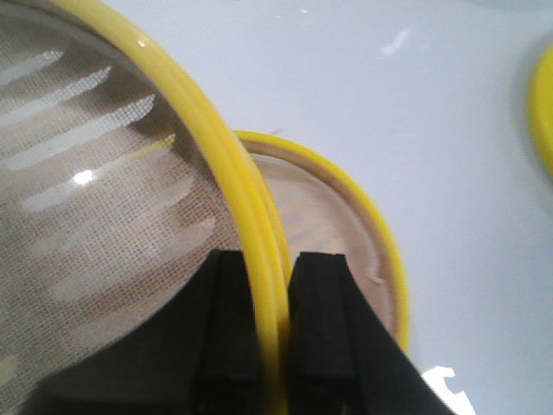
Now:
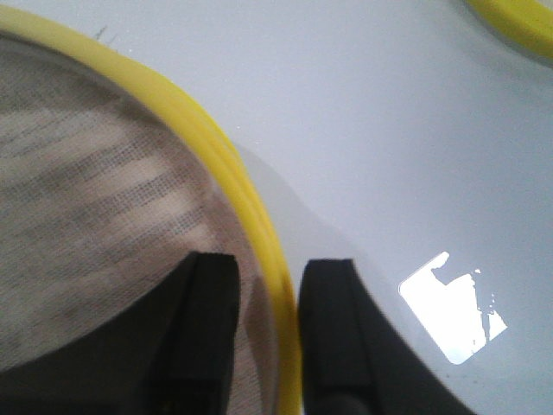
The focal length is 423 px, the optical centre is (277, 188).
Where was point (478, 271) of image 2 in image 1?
out of view
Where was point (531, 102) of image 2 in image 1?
out of view
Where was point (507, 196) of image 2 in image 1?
out of view
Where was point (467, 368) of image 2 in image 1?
out of view
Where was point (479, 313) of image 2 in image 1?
out of view
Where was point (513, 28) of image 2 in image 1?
out of view
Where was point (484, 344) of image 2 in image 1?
out of view
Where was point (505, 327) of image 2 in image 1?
out of view
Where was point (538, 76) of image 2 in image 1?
out of view
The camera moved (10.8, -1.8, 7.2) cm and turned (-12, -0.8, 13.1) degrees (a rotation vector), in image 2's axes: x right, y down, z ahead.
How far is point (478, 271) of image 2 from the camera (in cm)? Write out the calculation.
Match in image 1: out of view, so can't triangulate
Depth by eye ~ 23.8 cm
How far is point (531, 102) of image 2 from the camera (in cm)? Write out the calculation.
Match in image 1: out of view, so can't triangulate
Depth by eye ~ 25.3 cm
